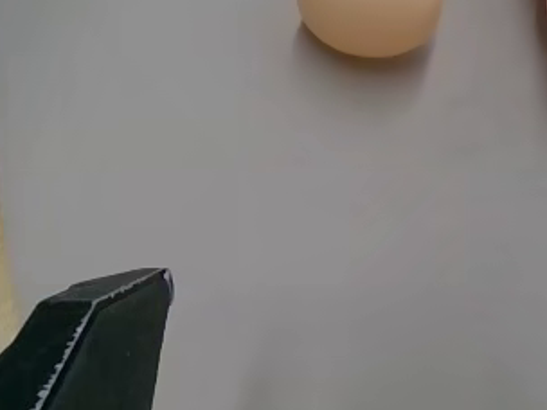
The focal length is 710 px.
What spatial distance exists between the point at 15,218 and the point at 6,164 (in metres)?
0.019

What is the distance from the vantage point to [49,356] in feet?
0.222

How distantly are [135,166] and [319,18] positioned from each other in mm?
77

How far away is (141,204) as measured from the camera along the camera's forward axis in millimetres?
235

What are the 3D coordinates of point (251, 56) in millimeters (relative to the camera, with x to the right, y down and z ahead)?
(-7, -51, 252)

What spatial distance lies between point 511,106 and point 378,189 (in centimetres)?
6.2

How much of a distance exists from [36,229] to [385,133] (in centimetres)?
11.8

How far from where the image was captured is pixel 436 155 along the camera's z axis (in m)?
0.241

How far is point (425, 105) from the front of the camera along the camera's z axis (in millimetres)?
249

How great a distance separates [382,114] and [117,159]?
9.0 cm

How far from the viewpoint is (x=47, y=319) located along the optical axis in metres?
0.073

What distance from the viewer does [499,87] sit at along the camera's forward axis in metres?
0.256

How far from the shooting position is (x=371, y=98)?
0.248m

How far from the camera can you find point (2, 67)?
0.251 metres

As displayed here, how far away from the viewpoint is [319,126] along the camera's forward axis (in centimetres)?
24.3

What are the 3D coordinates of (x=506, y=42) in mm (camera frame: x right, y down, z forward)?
(88, -61, 264)

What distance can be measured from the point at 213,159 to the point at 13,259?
0.230 ft

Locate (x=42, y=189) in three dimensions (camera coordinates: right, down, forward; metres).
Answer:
(-0.074, -0.005, 0.237)
